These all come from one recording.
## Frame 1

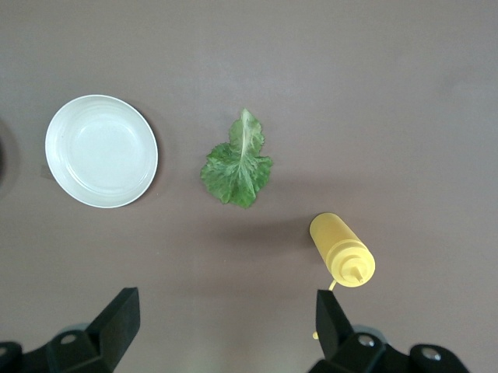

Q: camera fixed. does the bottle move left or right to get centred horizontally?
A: Left
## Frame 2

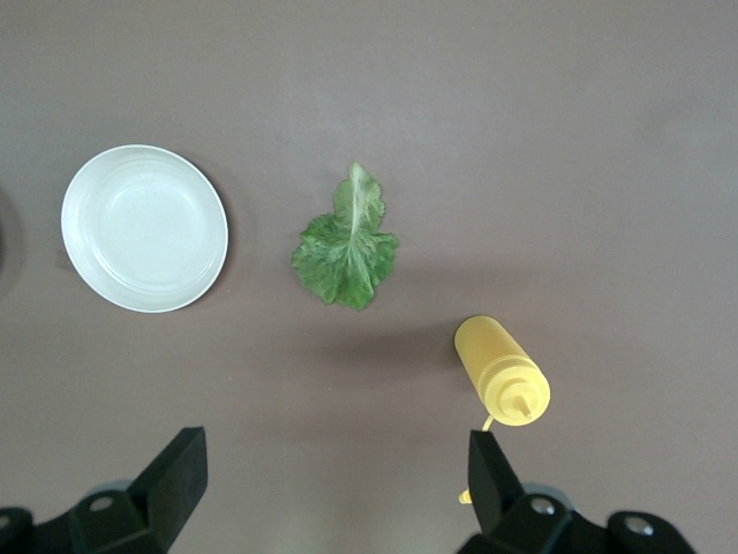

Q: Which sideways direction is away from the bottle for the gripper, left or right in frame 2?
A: Left
